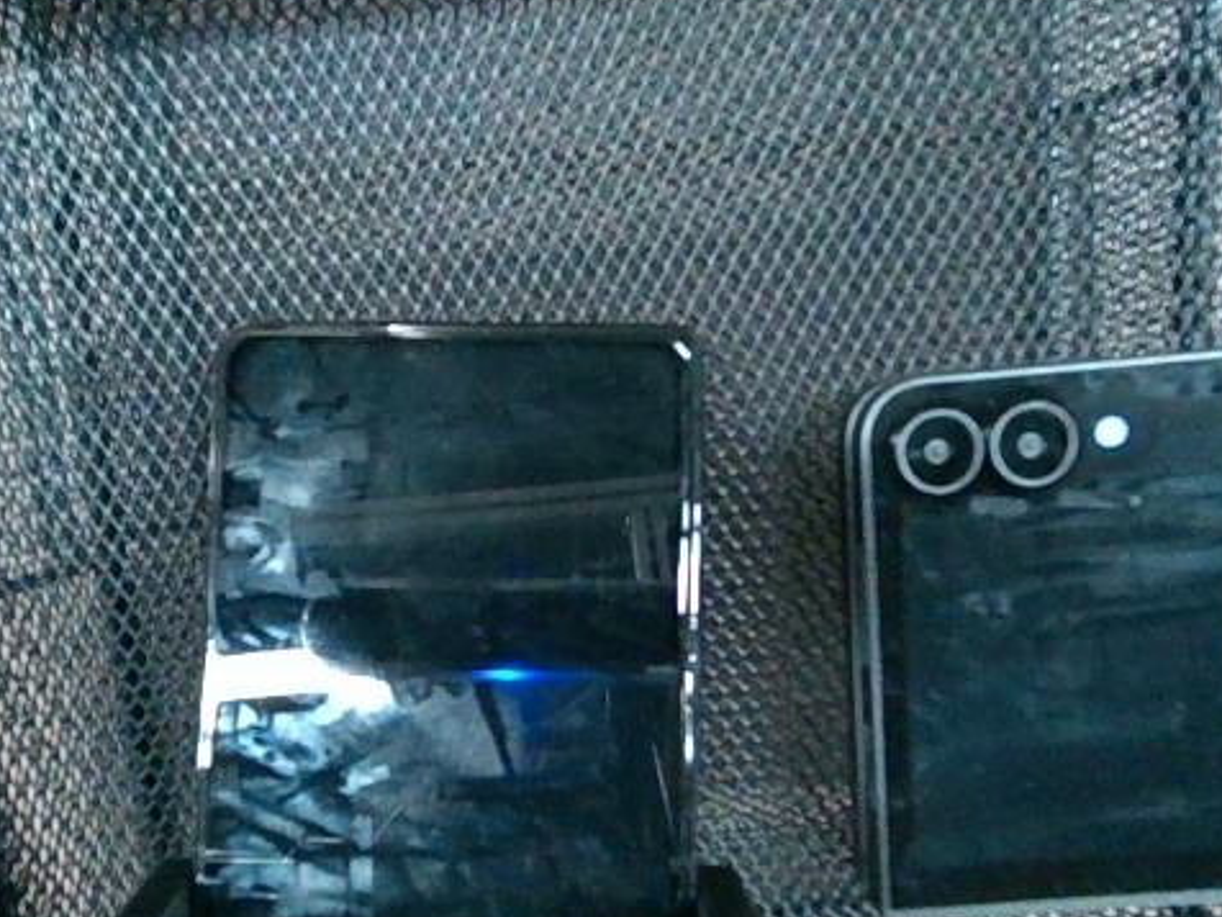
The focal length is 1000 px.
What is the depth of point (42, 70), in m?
0.21
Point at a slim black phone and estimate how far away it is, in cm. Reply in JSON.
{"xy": [1092, 548], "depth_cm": 14.2}
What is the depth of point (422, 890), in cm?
14.1
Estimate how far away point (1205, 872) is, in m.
0.15
